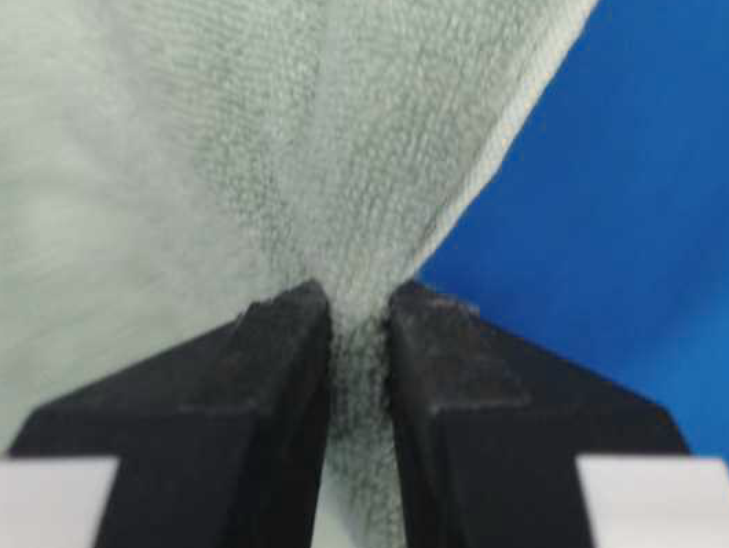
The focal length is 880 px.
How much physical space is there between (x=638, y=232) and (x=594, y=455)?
5.34 inches

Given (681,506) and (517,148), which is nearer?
(681,506)

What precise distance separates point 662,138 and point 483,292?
58 millimetres

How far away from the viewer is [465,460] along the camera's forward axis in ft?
0.279

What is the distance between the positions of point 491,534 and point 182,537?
0.025 metres

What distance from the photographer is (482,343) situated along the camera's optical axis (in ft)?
0.385

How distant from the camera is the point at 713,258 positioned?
0.210 m

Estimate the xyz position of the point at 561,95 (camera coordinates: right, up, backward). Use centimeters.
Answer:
(4.7, 4.2, -20.8)

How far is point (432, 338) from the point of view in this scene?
12.0cm

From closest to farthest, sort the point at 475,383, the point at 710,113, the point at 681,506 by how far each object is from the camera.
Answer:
1. the point at 681,506
2. the point at 475,383
3. the point at 710,113

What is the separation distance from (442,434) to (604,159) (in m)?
0.137

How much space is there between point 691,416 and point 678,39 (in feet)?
0.311

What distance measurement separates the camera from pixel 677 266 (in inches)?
8.36

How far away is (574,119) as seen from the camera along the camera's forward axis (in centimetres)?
20.9

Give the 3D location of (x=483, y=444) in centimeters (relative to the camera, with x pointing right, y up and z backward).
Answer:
(1.2, -1.7, -8.9)

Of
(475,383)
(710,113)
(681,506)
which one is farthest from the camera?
(710,113)

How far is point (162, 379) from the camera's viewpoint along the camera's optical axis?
0.335 feet

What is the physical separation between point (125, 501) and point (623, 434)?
0.049 meters

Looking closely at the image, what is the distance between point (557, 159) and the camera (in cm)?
21.2

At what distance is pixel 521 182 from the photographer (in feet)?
0.708

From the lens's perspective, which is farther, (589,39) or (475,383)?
(589,39)

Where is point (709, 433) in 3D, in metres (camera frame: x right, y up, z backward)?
(0.088, -0.041, -0.226)

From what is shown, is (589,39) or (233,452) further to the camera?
(589,39)
